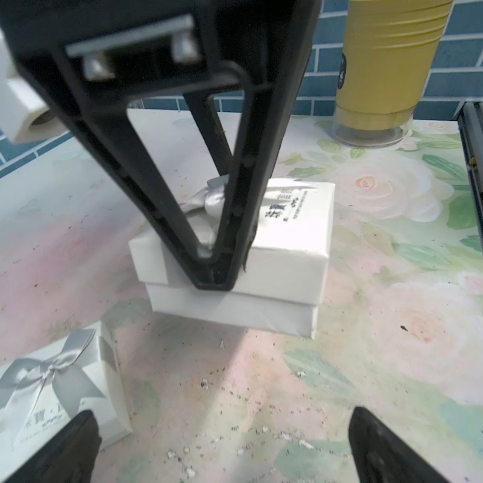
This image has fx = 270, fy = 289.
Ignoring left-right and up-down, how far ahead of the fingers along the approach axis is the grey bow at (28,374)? 5.9 cm
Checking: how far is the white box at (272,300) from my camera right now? 11.2 cm
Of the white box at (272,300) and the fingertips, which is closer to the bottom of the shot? the fingertips
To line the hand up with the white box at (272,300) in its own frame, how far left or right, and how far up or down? 2.1 cm to the right / 2.3 cm up
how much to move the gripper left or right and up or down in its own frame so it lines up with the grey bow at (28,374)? 12.1 cm to the left / 4.9 cm down
